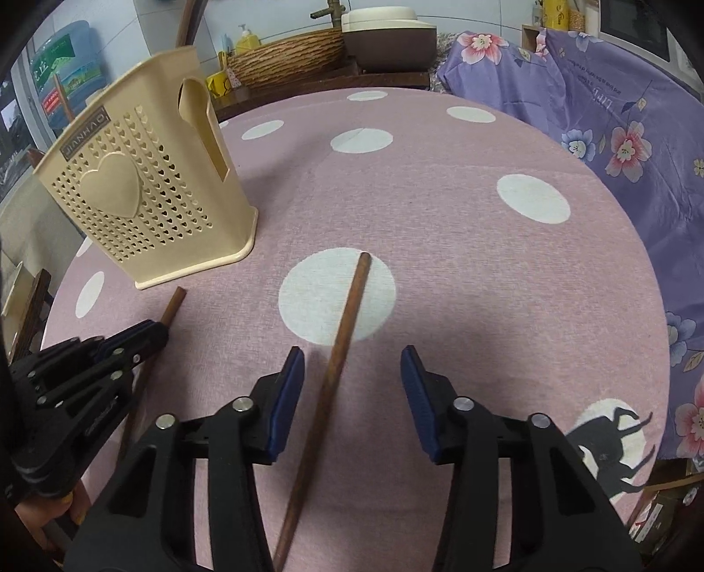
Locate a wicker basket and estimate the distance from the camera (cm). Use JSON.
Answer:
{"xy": [291, 57], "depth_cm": 51.1}

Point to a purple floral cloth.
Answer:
[616,109]

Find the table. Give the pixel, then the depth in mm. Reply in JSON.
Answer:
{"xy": [483, 263], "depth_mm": 155}

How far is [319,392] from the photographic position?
0.416ft

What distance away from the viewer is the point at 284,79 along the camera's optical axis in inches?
22.56

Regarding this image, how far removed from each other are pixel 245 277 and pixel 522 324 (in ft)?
0.586

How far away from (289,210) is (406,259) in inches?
4.30

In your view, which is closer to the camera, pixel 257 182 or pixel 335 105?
pixel 257 182

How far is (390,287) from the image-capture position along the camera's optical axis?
0.156 metres

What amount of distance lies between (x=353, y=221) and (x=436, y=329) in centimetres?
10.0

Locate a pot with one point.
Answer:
[387, 40]

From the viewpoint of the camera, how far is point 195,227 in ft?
0.523

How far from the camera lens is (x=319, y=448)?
110 millimetres

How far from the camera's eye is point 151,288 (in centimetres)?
19.3

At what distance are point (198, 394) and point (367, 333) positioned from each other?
0.352 feet

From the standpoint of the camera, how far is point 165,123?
9.7 centimetres

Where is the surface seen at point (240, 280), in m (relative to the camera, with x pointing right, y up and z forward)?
(-0.078, 0.002, 0.178)

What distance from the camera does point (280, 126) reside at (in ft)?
1.153

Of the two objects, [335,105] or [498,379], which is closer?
[498,379]

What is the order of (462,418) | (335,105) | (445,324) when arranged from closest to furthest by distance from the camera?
(462,418) → (445,324) → (335,105)

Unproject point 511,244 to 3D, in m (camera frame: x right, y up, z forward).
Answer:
(0.108, 0.027, 0.160)
